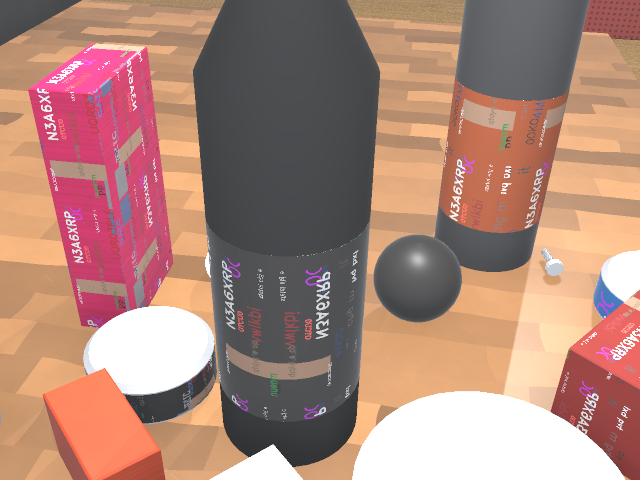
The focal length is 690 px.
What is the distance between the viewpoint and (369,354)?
499 mm

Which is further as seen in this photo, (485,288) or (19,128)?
(19,128)

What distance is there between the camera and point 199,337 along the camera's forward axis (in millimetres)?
459

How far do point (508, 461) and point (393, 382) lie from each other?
3.70 inches

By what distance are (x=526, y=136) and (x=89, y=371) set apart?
353mm

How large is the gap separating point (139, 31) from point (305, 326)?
926 mm

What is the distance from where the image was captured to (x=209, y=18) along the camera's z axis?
121.3 centimetres

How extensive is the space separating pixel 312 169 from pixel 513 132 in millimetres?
262

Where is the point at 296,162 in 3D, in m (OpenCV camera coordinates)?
(-0.010, -0.034, 0.303)

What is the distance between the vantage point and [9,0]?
1077mm

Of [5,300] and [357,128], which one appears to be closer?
[357,128]

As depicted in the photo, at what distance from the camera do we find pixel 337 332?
1.211 feet

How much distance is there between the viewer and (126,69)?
0.455 metres

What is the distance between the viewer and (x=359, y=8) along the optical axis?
3690 millimetres

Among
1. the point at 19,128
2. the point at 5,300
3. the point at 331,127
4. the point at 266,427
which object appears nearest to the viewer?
the point at 331,127

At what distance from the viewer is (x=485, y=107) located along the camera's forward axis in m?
0.515

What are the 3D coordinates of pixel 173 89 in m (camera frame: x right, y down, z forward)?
(-0.198, -0.203, 0.927)
